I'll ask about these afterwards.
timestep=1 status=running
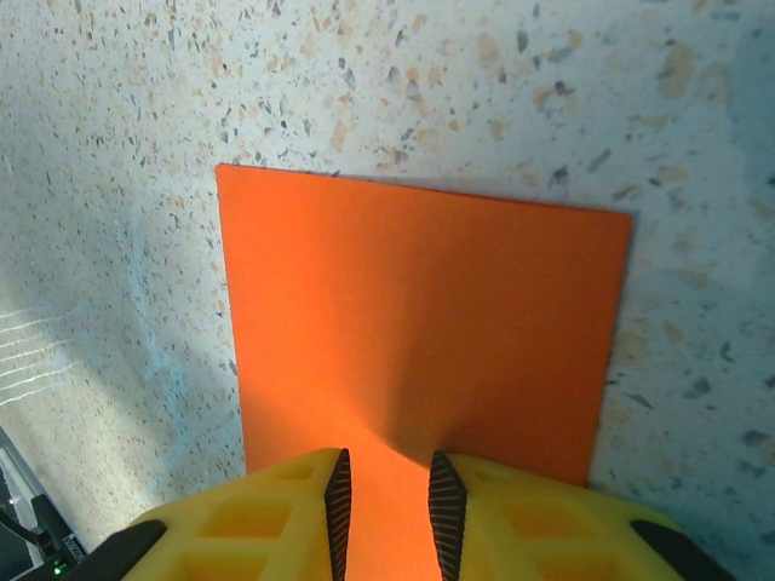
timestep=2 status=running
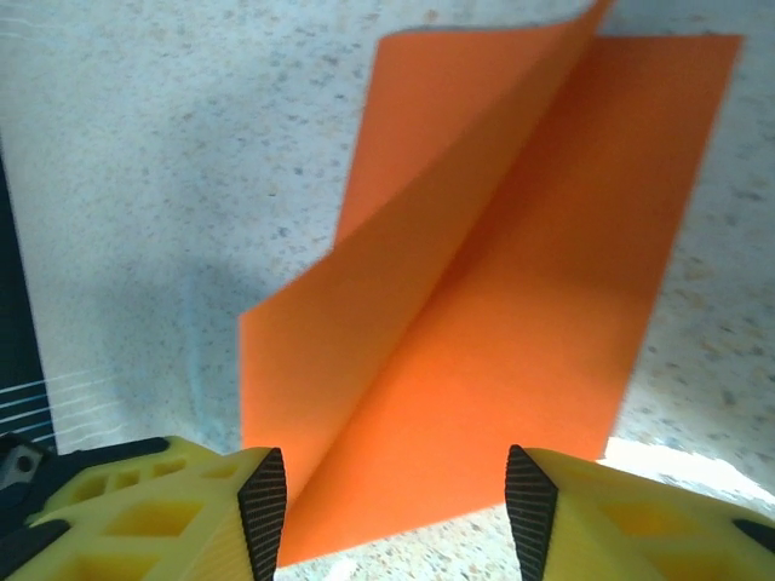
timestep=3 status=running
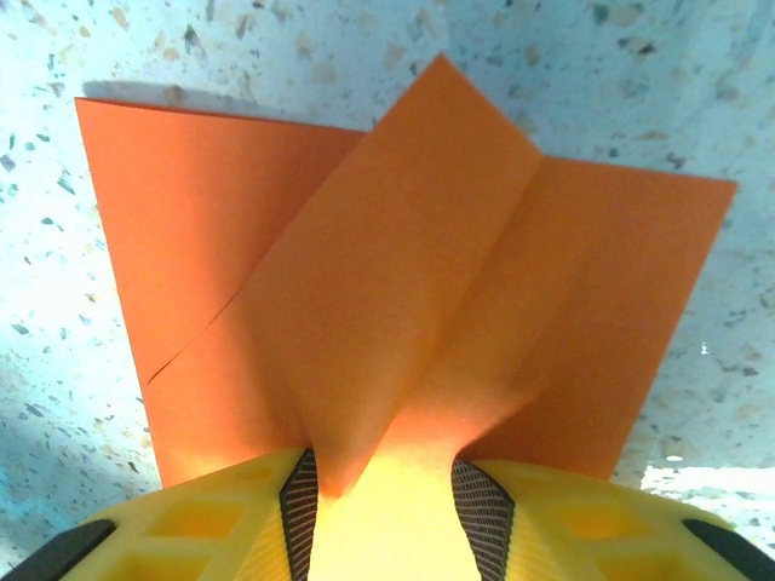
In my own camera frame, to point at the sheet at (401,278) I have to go up.
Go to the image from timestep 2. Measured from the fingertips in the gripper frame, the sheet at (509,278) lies 1 inch to the right, 1 inch up and 2 inches forward.
